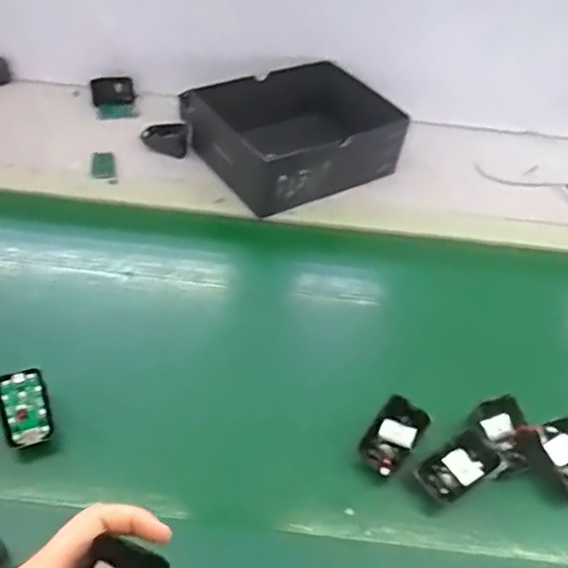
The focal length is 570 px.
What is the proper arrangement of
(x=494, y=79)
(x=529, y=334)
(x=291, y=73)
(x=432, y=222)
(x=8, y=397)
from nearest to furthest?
(x=8, y=397) → (x=529, y=334) → (x=432, y=222) → (x=291, y=73) → (x=494, y=79)

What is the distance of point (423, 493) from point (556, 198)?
1.802ft

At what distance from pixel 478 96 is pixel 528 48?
0.10 metres

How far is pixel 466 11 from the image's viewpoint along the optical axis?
929 mm

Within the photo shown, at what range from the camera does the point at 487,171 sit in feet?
2.89

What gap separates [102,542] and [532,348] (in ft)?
1.87

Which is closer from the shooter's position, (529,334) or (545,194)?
(529,334)

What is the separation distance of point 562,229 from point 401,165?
0.767ft

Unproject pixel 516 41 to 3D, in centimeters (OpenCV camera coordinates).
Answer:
(36.0, -37.7, 93.7)

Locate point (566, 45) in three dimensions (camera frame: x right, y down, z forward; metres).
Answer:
(0.438, -0.370, 0.942)

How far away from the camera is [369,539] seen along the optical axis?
48.1 centimetres

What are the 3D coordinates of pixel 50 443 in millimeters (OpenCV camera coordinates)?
(-207, 142, 481)

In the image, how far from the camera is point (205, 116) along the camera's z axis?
0.83 m

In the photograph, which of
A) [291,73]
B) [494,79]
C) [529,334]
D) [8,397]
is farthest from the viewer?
[494,79]

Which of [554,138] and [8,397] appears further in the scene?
[554,138]

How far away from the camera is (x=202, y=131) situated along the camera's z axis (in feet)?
2.72

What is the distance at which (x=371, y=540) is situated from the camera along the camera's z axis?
48.0cm

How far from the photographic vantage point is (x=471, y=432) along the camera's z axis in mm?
510

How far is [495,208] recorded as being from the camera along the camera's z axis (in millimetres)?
811

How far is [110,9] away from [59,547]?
42.27 inches

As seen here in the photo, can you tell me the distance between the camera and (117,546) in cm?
28.1

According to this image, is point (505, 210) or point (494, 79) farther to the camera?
point (494, 79)

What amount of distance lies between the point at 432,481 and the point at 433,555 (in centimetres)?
6.2
